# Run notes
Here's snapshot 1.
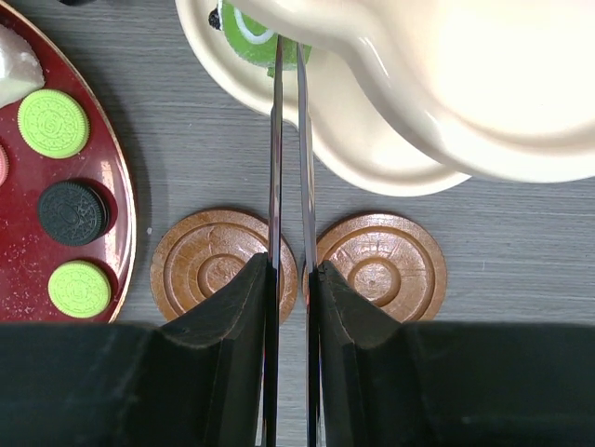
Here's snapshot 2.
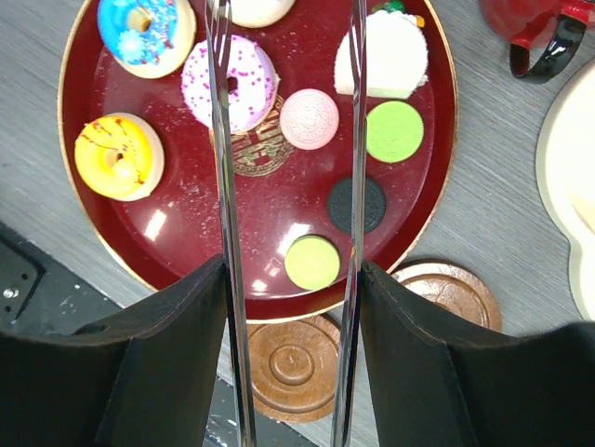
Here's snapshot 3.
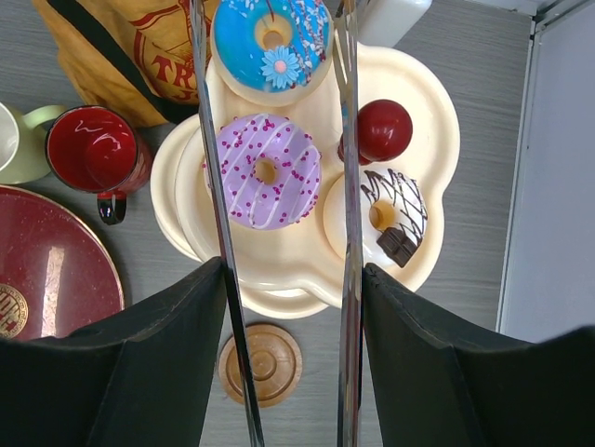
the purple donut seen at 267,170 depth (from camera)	21 centimeters
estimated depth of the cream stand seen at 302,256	23 centimeters
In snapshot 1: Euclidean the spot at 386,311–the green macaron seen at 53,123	27 centimeters
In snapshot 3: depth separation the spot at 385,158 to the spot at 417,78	8 centimeters
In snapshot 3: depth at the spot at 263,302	33 centimeters
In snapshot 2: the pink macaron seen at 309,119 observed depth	27 centimeters
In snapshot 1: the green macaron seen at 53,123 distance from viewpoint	24 centimeters
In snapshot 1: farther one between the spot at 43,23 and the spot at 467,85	The spot at 43,23
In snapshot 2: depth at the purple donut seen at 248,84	25 centimeters
